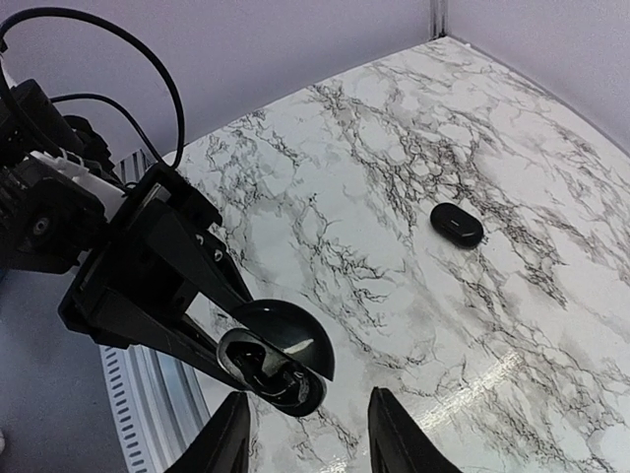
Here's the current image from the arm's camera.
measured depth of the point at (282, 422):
0.295m
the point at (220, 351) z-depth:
0.132m
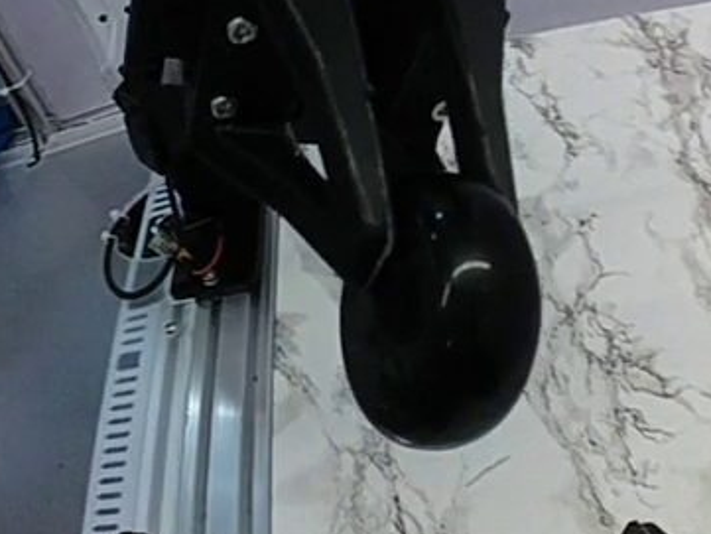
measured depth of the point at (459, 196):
0.110m
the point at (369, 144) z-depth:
0.115m
